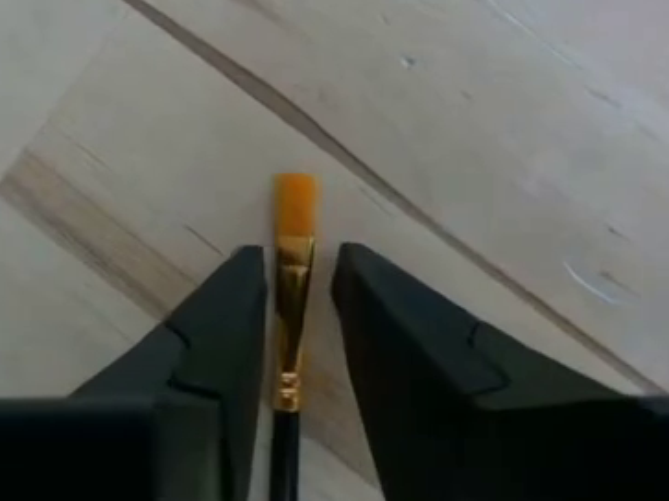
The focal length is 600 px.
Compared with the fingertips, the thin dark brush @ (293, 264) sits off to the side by 4 millimeters to the left.
